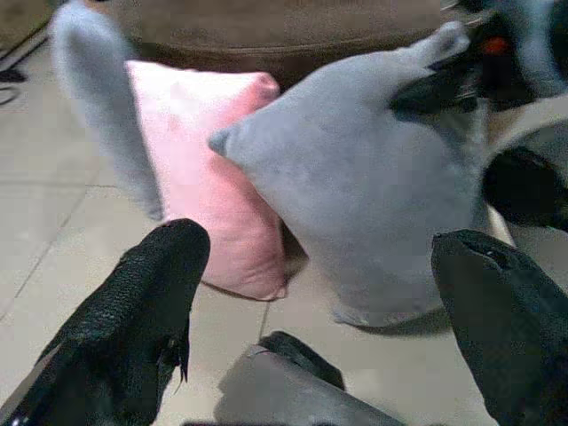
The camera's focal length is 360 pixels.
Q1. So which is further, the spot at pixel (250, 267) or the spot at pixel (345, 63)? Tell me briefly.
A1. Probably the spot at pixel (250, 267).

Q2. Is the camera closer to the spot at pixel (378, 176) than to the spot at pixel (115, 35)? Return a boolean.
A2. true

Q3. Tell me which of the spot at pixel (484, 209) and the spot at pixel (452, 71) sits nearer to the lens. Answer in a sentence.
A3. The spot at pixel (452, 71) is in front.

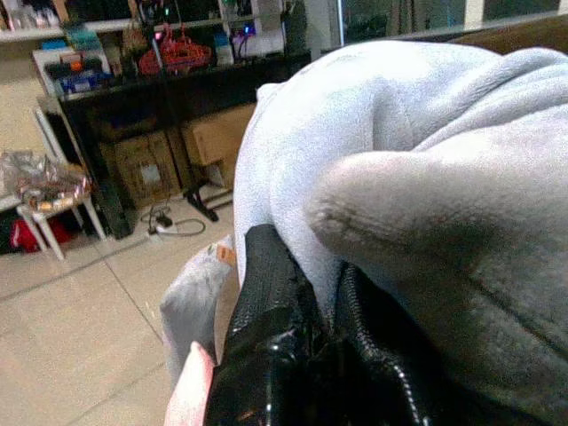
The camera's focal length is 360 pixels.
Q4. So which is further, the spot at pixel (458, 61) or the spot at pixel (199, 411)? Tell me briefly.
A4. Probably the spot at pixel (199, 411).

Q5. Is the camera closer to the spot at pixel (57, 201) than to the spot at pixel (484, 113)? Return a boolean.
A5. false

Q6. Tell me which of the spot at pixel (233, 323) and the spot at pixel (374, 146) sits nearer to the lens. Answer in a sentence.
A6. The spot at pixel (233, 323) is in front.

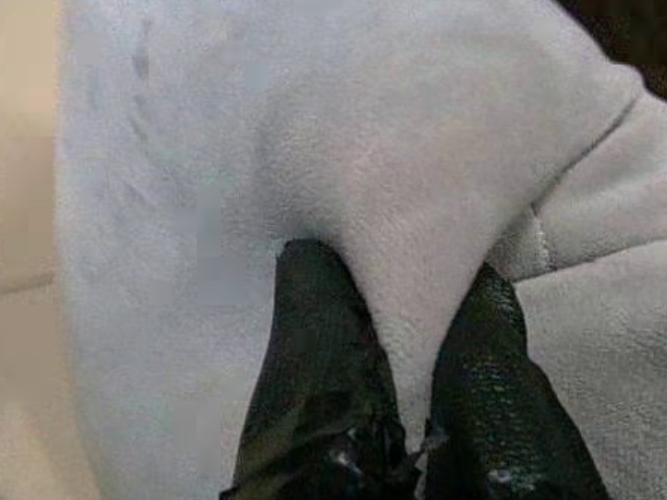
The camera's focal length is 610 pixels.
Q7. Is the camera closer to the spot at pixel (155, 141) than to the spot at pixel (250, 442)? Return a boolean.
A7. false

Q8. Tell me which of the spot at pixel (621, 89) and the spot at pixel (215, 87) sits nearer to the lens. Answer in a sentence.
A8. The spot at pixel (621, 89) is in front.

